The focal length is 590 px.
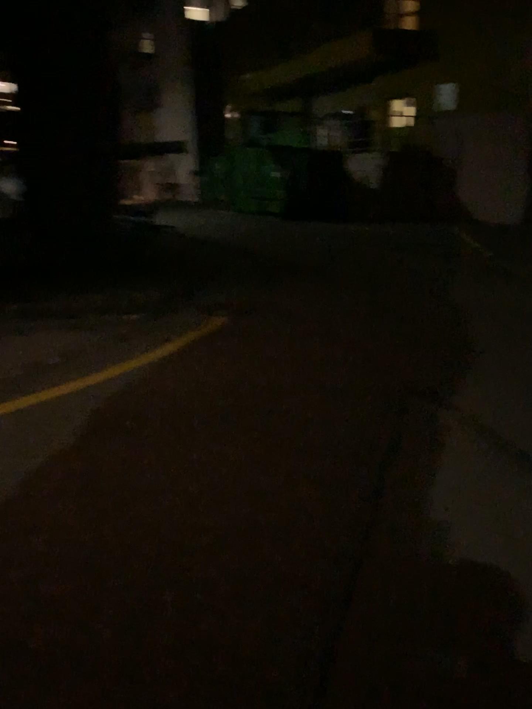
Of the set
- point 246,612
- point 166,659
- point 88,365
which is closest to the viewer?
point 166,659

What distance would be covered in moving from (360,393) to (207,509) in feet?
5.81

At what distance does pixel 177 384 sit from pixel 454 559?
245 centimetres

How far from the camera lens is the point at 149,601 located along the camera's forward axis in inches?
84.2

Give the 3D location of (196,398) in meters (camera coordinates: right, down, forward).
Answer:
(-0.47, 0.36, 4.07)

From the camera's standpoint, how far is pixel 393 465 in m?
3.19

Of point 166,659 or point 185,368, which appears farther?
point 185,368

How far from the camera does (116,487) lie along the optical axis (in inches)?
114

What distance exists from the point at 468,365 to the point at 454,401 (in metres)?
0.79

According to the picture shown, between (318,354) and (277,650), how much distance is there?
3229mm

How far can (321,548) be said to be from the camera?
247 centimetres

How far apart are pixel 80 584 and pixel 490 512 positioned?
71.7 inches

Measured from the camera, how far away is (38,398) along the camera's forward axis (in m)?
3.97

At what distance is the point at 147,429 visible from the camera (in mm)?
3578

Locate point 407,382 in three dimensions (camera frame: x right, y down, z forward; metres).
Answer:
(1.06, 0.26, 4.38)

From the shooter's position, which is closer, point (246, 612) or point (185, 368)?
point (246, 612)

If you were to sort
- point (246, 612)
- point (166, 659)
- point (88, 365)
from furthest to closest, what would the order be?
point (88, 365)
point (246, 612)
point (166, 659)

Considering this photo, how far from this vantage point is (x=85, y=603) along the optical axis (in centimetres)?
212

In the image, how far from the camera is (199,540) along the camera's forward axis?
2.51 metres

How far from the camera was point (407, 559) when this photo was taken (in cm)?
241

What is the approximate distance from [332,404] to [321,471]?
926 mm

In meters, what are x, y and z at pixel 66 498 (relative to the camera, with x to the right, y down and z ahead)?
(-0.93, 0.72, 2.78)
